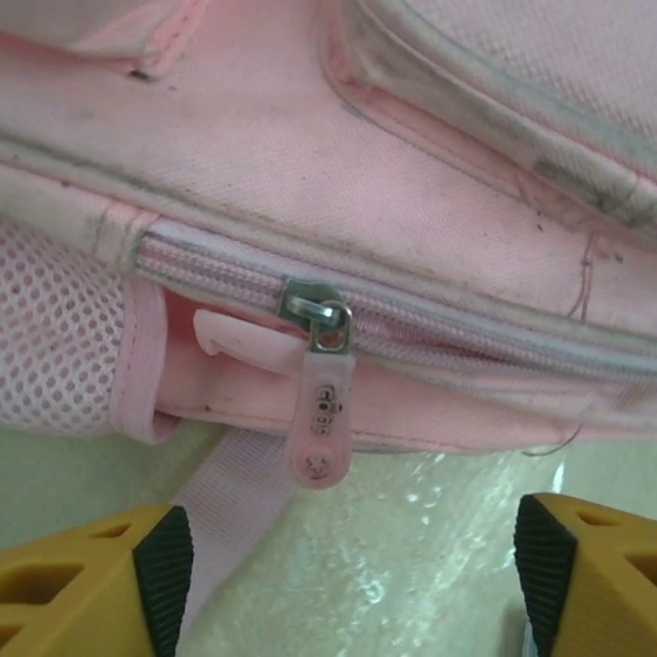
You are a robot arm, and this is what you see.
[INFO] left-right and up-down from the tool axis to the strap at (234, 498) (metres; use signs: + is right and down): (-0.032, 0.038)
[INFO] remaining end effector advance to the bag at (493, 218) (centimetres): 3.8
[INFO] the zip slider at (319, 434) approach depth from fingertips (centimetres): 1.5
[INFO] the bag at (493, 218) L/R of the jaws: right
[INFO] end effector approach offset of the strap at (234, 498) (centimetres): 4.4
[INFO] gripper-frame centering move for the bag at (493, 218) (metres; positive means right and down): (0.029, -0.044)
